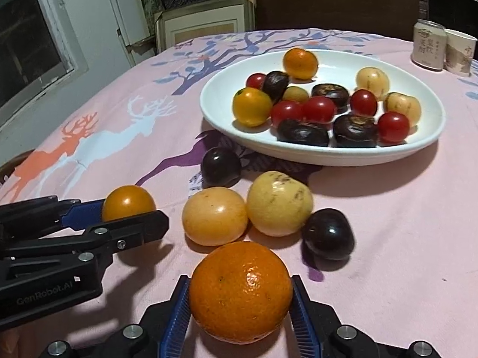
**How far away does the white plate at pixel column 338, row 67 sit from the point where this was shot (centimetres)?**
about 31 cm

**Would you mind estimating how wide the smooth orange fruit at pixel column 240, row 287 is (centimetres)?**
about 4 cm

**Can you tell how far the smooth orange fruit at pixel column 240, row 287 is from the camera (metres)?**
about 0.10 m

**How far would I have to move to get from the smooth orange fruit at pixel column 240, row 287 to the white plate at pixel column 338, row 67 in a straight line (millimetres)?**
about 339 mm

